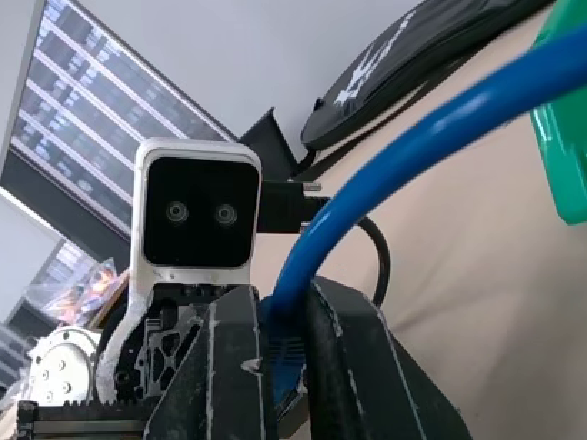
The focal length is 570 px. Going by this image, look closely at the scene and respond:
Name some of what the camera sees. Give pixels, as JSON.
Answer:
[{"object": "cable", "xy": [462, 112]}]

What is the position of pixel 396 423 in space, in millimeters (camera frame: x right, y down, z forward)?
(11, 22, 62)

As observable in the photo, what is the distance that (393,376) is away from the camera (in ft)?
0.222

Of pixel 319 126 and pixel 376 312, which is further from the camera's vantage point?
pixel 319 126

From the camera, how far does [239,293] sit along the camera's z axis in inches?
3.42

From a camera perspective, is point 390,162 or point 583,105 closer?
point 390,162

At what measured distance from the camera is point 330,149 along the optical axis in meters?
0.707

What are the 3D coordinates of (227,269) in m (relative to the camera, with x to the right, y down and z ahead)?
(-0.025, 0.019, 0.212)

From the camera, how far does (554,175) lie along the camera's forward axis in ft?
0.704

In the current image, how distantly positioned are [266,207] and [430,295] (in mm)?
124

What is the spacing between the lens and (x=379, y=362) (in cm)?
6.9

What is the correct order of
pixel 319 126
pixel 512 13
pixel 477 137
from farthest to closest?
1. pixel 319 126
2. pixel 512 13
3. pixel 477 137

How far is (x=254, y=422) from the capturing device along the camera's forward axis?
6.0 cm

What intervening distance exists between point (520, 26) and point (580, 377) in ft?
1.333

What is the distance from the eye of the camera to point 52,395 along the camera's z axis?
253mm

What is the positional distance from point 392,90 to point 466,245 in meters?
0.358

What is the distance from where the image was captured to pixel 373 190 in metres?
0.069

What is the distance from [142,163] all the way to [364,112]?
19.37 inches
